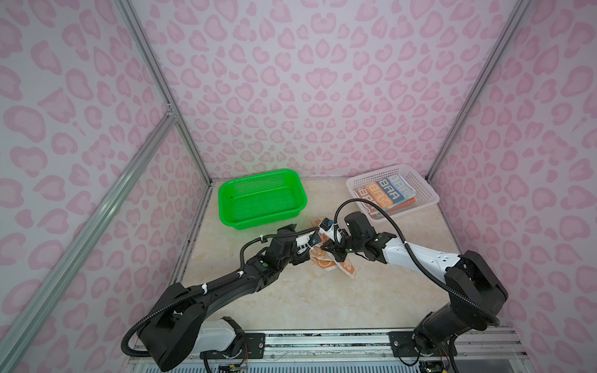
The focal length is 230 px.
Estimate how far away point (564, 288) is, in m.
0.631
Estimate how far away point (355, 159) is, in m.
1.182
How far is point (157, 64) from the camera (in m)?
0.826
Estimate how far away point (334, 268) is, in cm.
89.7
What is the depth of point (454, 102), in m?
0.953
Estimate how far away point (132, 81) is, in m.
0.758
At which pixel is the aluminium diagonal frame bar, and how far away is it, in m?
(171, 121), 0.896 m
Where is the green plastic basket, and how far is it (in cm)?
(244, 202), 113.6 cm
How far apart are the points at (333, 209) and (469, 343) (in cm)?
67.6
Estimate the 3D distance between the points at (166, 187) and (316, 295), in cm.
72.8
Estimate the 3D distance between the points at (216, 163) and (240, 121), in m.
0.293
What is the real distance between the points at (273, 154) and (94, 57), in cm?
68.6
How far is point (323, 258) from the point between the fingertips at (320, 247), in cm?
8.9
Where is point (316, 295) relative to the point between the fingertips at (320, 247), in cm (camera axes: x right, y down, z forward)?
-1.7, 17.6, -0.1
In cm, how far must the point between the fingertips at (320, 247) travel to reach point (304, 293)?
18.1
